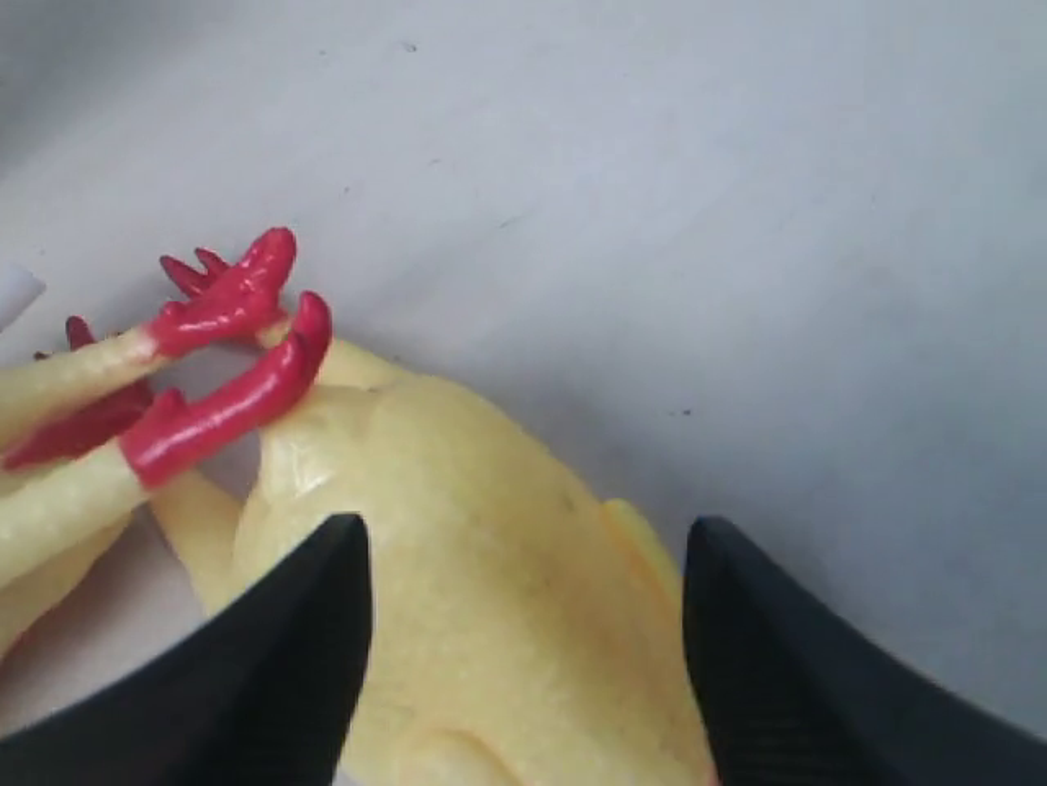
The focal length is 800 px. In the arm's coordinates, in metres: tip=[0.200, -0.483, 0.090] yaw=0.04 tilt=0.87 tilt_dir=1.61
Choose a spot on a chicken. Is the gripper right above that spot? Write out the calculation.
Chicken: pixel (529, 667)
Going straight down, the gripper lands at: (527, 626)
Gap right in the image ≈ 0.001 m
Gap up in the image ≈ -0.007 m
Image right, in the arm's axes = (cos(yaw), sin(yaw)) = (cos(0.04), sin(0.04)) = (0.999, 0.040)
Image up, in the arm's axes = (-sin(yaw), cos(yaw)) = (-0.040, 0.999)
Move = gap right × image right + gap up × image up = 0.001 × (0.999, 0.040) + (-0.007) × (-0.040, 0.999) = (0.001, -0.007) m
New position = tip + move = (0.200, -0.483) + (0.001, -0.007) = (0.201, -0.490) m
Distance to move = √(0.001² + (-0.007)²) = 0.007 m
Lined up (within 0.02 m)? 0.007 < 0.02, so yes
